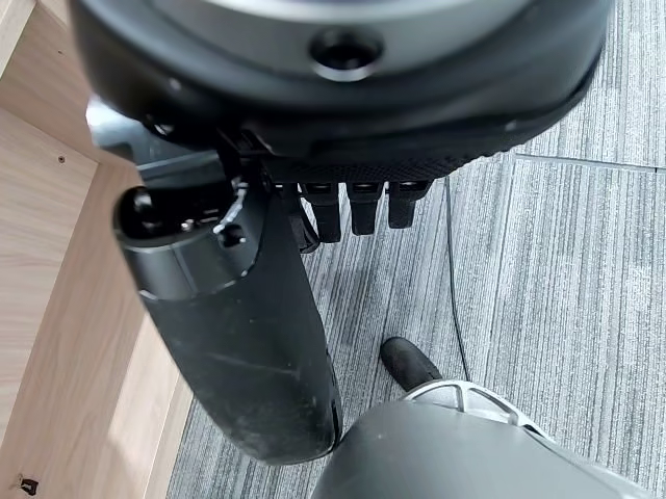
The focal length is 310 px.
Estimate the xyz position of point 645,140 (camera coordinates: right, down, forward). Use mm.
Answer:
(606, -230, 601)

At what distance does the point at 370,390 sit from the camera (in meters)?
0.58

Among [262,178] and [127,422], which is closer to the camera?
[262,178]

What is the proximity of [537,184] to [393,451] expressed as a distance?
2.246ft

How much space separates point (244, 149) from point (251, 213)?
0.01m

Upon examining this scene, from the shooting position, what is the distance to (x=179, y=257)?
60mm

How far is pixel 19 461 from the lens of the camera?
0.42m

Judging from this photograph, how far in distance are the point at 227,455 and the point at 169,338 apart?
23.82 inches

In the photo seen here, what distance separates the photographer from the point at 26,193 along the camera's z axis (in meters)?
0.45

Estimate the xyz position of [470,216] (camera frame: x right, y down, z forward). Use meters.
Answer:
(0.277, -0.086, 0.628)

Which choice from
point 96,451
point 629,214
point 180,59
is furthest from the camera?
point 629,214

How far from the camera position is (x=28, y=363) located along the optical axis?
473 mm

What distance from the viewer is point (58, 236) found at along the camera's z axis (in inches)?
19.83

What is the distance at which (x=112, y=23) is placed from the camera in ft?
0.14

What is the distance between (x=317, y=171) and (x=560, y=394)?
0.67m

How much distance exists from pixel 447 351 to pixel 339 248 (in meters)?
0.28

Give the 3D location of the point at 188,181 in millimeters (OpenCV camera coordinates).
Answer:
(-28, -15, 62)

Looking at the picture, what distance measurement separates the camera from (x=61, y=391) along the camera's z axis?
17.61 inches

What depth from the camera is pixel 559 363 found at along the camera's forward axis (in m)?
0.55

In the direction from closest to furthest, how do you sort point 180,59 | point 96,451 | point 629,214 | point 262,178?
1. point 180,59
2. point 262,178
3. point 96,451
4. point 629,214

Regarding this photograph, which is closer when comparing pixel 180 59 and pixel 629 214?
pixel 180 59

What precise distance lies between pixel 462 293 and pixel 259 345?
1.928ft

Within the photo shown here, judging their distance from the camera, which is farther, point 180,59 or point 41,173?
point 41,173
